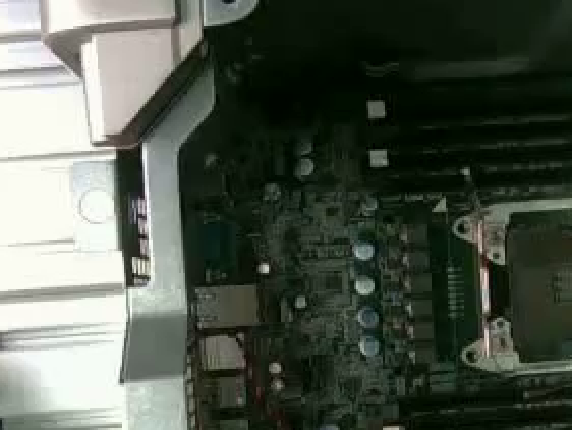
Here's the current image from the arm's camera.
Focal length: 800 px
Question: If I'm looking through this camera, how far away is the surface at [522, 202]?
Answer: About 34.8 cm from the camera.

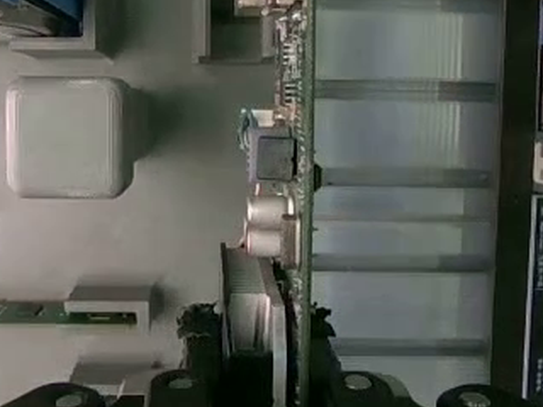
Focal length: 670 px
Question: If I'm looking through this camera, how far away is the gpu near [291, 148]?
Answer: About 13.7 cm from the camera.

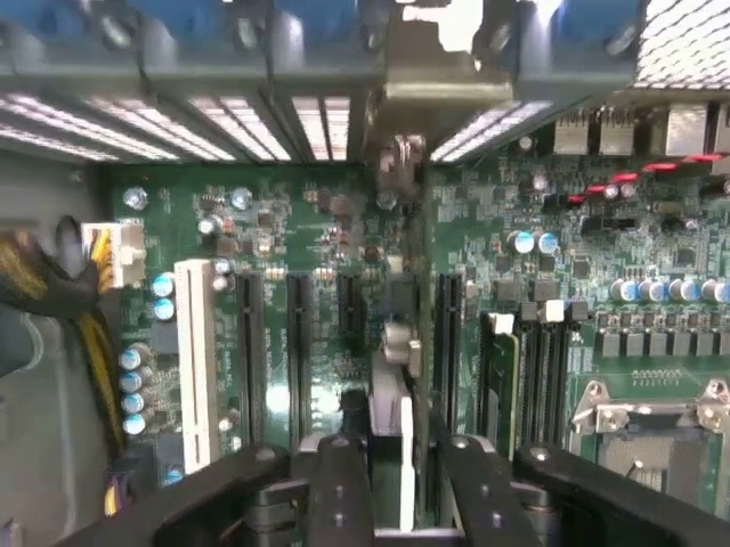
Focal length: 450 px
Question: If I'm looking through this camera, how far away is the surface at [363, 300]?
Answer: About 18.7 cm from the camera.

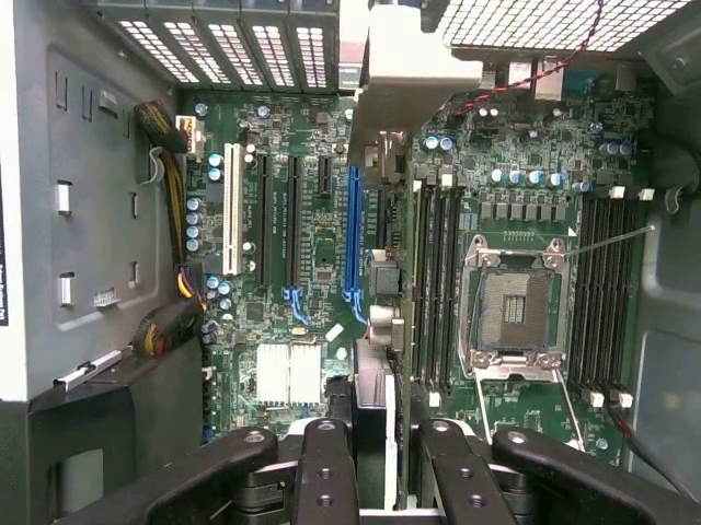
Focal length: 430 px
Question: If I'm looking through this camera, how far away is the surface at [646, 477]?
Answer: About 29.5 cm from the camera.

